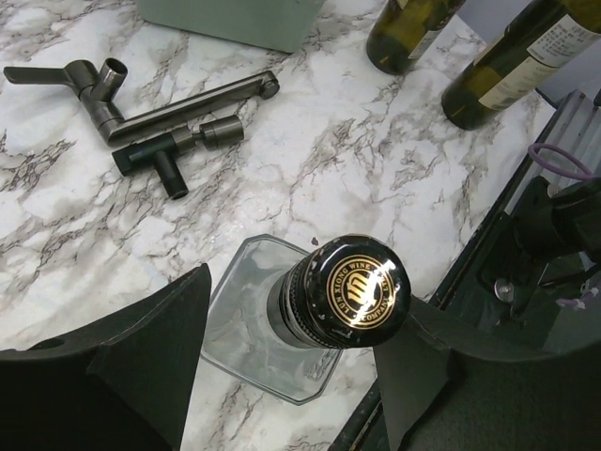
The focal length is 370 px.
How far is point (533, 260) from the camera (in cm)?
45.9
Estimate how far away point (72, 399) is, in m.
0.060
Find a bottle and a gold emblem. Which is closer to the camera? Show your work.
Bottle: pixel (551, 30), depth ~ 35.8 cm
Gold emblem: pixel (360, 282), depth ~ 9.0 cm
Compare the depths: 9.0 < 35.8
Closer: gold emblem
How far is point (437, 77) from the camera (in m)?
0.523
